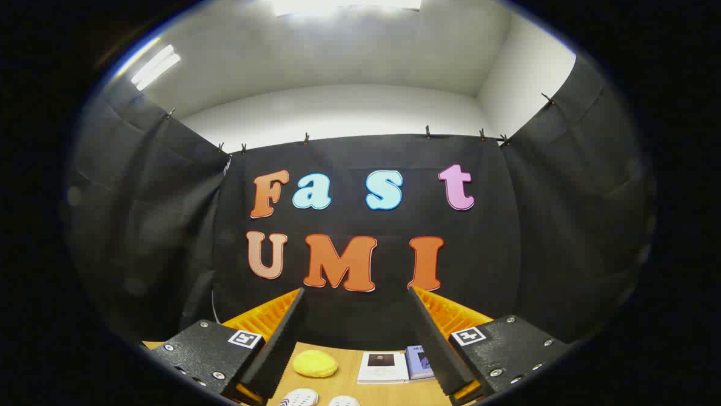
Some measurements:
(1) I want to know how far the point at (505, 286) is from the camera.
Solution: Its depth is about 0.74 m.
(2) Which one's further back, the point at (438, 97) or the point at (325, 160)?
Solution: the point at (438, 97)
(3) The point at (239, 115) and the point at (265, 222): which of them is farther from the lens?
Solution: Farther: the point at (239, 115)
